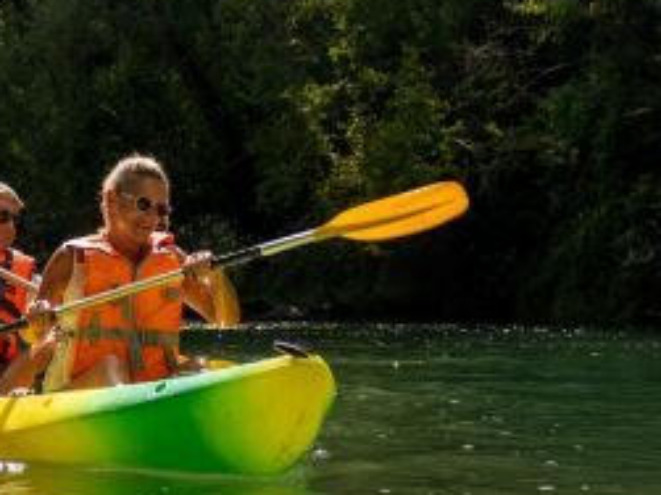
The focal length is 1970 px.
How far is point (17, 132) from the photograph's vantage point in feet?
82.1

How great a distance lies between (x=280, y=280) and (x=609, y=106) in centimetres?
468

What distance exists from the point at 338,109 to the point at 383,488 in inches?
619

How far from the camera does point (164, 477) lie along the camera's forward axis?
8.02 m

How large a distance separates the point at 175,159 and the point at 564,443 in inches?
634

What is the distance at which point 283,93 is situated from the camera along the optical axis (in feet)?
76.9

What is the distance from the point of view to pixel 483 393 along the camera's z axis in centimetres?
1249

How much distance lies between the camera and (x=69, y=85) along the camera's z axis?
24788 millimetres

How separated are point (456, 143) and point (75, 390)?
14.1m

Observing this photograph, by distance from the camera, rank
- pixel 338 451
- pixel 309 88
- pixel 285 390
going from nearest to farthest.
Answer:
pixel 285 390, pixel 338 451, pixel 309 88

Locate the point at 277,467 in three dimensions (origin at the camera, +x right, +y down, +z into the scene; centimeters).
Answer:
(-21, 88, 786)

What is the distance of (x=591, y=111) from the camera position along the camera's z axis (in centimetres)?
2196

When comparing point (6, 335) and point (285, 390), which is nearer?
point (285, 390)

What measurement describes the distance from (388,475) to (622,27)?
46.9 ft

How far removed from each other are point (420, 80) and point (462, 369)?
7881 mm

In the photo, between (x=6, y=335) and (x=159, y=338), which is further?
(x=6, y=335)

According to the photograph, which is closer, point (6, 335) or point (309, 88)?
point (6, 335)

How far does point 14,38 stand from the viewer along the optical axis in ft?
83.8

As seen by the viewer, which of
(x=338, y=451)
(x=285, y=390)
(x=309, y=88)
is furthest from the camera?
(x=309, y=88)

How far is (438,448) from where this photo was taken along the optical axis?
9.23 meters

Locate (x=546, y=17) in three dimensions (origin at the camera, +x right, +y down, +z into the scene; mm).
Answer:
(2369, -2538, 22024)

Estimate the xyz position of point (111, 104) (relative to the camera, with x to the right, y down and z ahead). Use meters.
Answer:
(-2.78, -1.83, 24.95)

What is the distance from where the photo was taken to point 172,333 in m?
8.65
